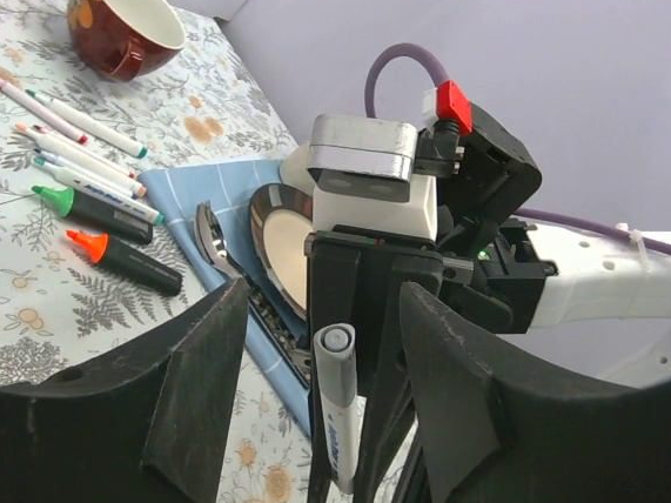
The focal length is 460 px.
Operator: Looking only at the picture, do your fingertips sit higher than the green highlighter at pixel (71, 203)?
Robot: No
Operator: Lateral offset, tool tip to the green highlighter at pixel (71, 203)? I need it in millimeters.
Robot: left: 194
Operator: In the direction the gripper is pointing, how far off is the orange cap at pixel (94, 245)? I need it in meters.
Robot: 0.133
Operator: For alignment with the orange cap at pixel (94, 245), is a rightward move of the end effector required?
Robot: No
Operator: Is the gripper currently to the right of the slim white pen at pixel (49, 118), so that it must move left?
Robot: Yes
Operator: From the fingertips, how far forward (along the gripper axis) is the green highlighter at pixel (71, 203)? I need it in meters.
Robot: 0.157
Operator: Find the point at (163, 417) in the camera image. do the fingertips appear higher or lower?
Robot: Higher
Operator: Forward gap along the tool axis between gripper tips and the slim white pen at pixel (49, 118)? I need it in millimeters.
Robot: 241
